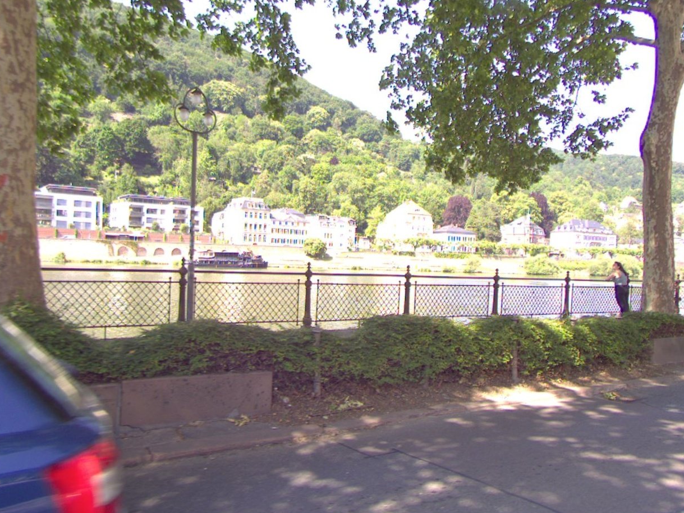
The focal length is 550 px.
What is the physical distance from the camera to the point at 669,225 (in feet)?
38.3

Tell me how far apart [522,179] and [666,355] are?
26.6 feet

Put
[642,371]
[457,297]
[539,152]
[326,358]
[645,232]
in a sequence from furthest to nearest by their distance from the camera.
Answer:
[539,152]
[457,297]
[645,232]
[642,371]
[326,358]

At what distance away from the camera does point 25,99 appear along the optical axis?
16.1 ft

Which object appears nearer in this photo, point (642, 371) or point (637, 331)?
point (642, 371)

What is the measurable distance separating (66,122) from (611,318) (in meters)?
9.44

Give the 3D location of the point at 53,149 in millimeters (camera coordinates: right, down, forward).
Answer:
(-4982, -1768, 9161)

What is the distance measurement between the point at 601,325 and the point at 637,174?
4.38 meters

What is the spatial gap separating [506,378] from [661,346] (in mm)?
3981

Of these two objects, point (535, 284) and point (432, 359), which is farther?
point (535, 284)

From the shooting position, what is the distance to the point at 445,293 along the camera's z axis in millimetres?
12812

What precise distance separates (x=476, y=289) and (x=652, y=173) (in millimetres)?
4173

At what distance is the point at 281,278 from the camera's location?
1024cm

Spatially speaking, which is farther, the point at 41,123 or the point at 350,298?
the point at 350,298

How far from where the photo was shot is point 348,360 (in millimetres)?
6040

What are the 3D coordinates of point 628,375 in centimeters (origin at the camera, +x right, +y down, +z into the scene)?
(422, 171, 859)

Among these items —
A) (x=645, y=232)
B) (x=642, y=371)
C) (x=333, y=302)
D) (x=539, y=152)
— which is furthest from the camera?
(x=539, y=152)

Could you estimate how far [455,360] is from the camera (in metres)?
7.03

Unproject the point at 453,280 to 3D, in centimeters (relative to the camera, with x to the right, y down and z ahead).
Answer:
(251, 54, 1286)

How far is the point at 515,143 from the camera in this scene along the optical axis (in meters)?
14.8

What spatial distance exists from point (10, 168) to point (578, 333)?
7.66 meters

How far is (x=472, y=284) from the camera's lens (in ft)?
43.8

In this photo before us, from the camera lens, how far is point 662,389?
790cm
